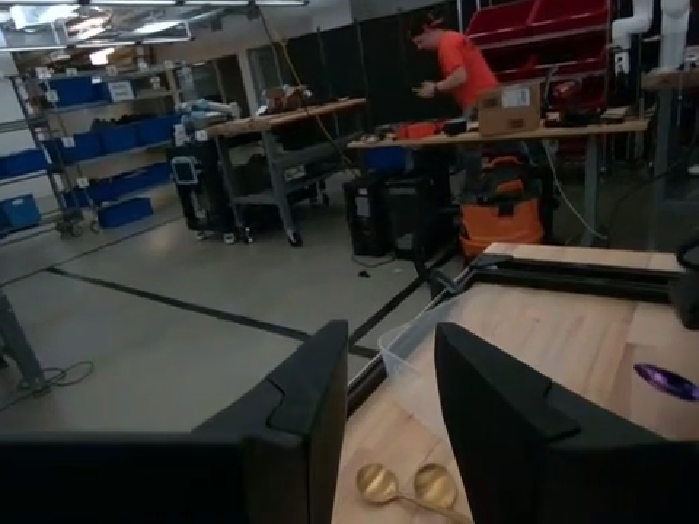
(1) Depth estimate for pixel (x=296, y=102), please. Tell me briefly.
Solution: Relative to the camera, pixel (x=296, y=102) sits at a depth of 409.7 centimeters.
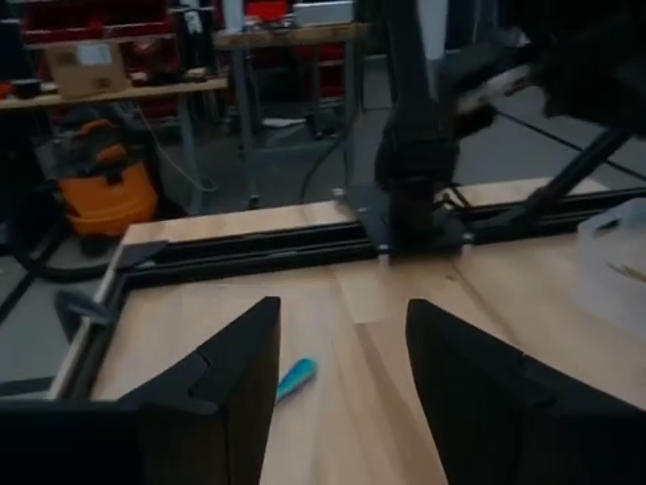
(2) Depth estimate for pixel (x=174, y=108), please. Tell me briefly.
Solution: Relative to the camera, pixel (x=174, y=108) sits at a depth of 300.9 centimeters.
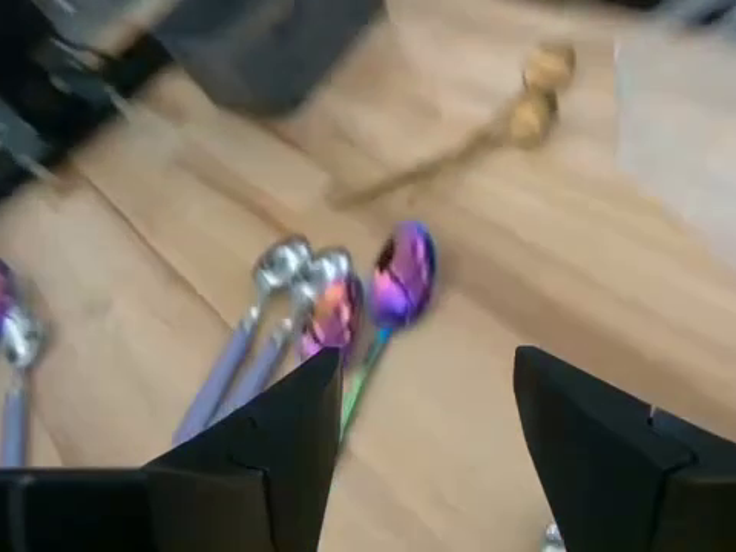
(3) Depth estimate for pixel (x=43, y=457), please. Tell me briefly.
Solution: Relative to the camera, pixel (x=43, y=457) sits at a depth of 33.9 centimeters.
